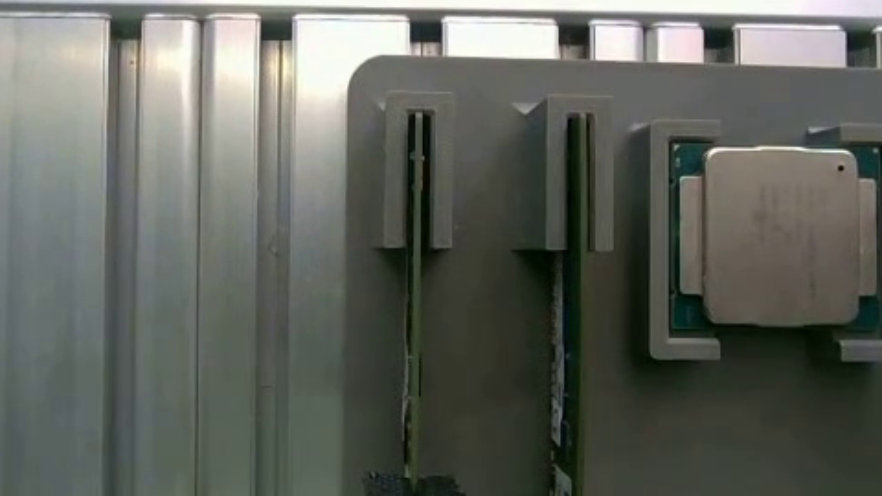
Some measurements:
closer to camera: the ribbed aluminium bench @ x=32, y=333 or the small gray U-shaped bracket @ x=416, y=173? The small gray U-shaped bracket
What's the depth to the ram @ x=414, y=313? Approximately 16.0 cm
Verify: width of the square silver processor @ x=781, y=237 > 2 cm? Yes
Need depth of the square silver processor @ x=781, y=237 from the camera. Approximately 17.2 cm
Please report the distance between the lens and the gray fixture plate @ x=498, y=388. Approximately 18.2 cm
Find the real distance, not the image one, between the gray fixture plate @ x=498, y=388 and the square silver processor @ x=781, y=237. Approximately 7.7 cm
